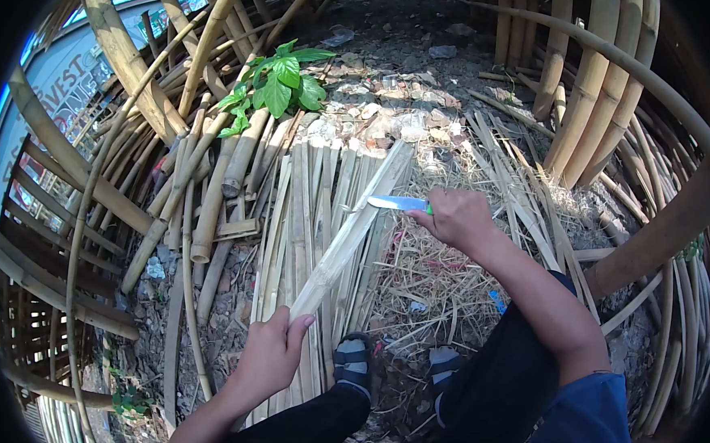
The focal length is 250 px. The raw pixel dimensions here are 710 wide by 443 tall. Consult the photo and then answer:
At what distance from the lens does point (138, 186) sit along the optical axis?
105.8 cm

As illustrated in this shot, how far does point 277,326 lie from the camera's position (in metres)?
0.259

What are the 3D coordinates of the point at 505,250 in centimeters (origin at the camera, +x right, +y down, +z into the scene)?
(20.6, 3.8, 29.6)

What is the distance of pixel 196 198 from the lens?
0.885 meters

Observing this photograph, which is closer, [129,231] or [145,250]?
[145,250]

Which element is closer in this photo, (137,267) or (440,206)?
(440,206)

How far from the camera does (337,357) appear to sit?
0.551 m

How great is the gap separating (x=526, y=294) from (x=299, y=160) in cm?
78.7

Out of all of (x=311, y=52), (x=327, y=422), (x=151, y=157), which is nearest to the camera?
(x=327, y=422)

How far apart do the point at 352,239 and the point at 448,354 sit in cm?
45.7

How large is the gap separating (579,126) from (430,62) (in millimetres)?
1027

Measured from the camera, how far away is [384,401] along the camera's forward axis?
0.545 meters

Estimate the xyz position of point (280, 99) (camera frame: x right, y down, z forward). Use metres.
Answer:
(-0.315, -0.516, 0.928)

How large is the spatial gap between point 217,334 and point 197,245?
317mm

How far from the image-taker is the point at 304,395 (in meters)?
0.507

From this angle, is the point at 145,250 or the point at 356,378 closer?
the point at 356,378

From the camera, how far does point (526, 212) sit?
2.066ft

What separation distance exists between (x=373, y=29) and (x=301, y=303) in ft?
7.125

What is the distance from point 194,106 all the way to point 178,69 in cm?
31.3

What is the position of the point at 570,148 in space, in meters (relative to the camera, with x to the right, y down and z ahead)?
(0.705, -0.255, 0.564)

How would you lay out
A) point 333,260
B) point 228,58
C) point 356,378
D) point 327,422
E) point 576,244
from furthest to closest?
point 228,58 → point 576,244 → point 356,378 → point 327,422 → point 333,260

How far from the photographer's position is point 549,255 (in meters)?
0.516

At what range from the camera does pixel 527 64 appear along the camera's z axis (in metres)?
1.041
